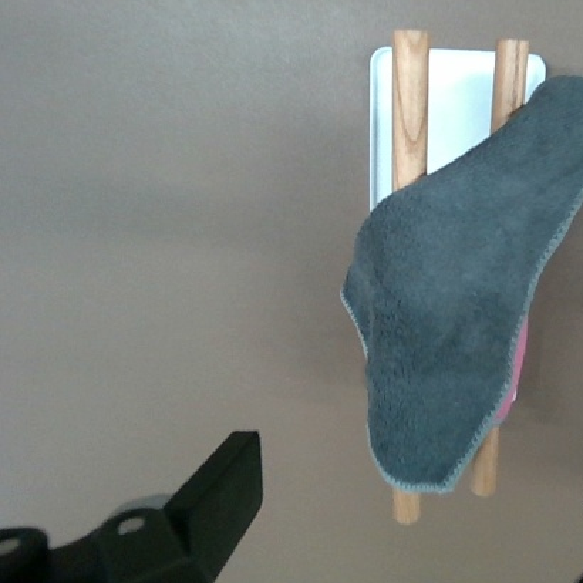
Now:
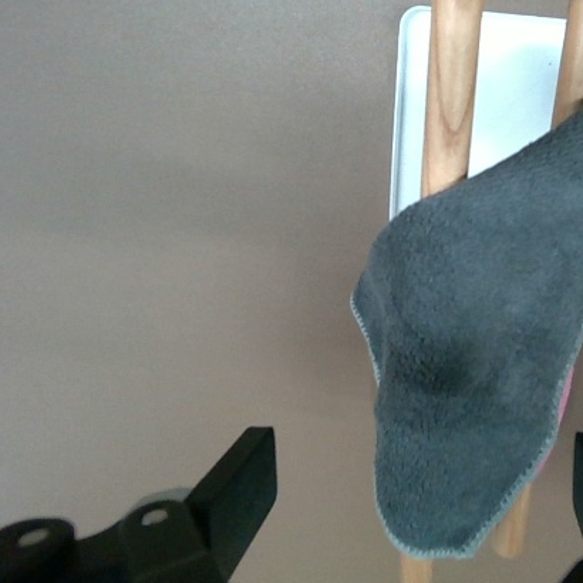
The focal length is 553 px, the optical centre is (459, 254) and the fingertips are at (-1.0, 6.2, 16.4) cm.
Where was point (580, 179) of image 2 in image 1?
[511, 173]
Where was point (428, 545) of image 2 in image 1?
[415, 479]
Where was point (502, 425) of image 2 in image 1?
[467, 372]
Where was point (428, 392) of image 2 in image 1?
[406, 344]
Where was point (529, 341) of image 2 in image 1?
[484, 303]
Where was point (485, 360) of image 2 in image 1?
[449, 317]
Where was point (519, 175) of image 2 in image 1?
[464, 171]
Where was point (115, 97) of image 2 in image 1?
[131, 133]
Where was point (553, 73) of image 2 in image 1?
[490, 94]
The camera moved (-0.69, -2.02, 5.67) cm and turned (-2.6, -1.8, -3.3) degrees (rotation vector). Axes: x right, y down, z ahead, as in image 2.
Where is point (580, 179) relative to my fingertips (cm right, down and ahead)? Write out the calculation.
In image 1: (511, 173)
Lens distortion: small
Without the rotation = (511, 173) rotated by (2.6, 1.8, 3.3) degrees = (534, 151)
Parallax in x = 534 - 580 = -46 px
Pixels from centre = 534 - 459 = 75 px
Depth = (focal length * move right - pixels from centre * move ahead) / parallax = (553 * (-0.69) - 75 * 5.67) / (-46) = (-381.57 - 425.25) / (-46) = -806.82 / (-46) = 17.5 cm
Right of the camera = (x - centre x) * depth / focal length = (580 - 459) * 17.5 / 553 = 3.8 cm
Down from the camera = (y - centre y) * depth / focal length = (179 - 254) * 17.5 / 553 = -2.4 cm
Offset = (right, down, depth) - fingertips = (3.8, -2.4, 17.5) - (-1.0, 6.2, 16.4) = (4.8, -8.6, 1.1) cm
Between the fingers? no
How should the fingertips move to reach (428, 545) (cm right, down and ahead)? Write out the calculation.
In image 1: (415, 479)
Lens distortion: small
Without the rotation = (415, 479) rotated by (2.6, 1.8, 3.3) degrees = (421, 447)
Parallax in y = 447 - 545 = -98 px
Pixels from centre = 447 - 254 = 193 px
Depth = (focal length * move down - pixels from centre * move ahead) / parallax = (553 * (-2.02) - 193 * 5.67) / (-98) = (-1117.06 - 1094.31) / (-98) = -2211.37 / (-98) = 22.6 cm
Right of the camera = (x - centre x) * depth / focal length = (428 - 459) * 22.6 / 553 = -1.3 cm
Down from the camera = (y - centre y) * depth / focal length = (545 - 254) * 22.6 / 553 = 11.9 cm
Offset = (right, down, depth) - fingertips = (-1.3, 11.9, 22.6) - (-1.0, 6.2, 16.4) = (-0.3, 5.7, 6.2) cm
Between the fingers? no
